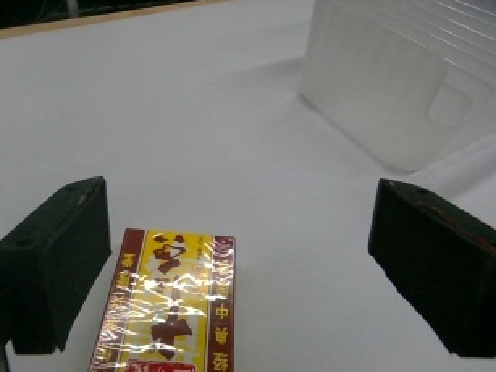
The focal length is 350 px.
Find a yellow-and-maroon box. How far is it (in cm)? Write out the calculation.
Pixel: (167, 327)
Edge pixels: (107, 300), (233, 300)
Span in pixels = 233 - 107 = 126 px
Physical span: about 5.6 cm
Distance from the camera = focal length * physical span / span in pixels = 350 * 5.6 / 126 = 15.6 cm
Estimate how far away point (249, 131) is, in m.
0.281
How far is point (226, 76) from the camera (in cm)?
33.5
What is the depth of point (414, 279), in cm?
8.1
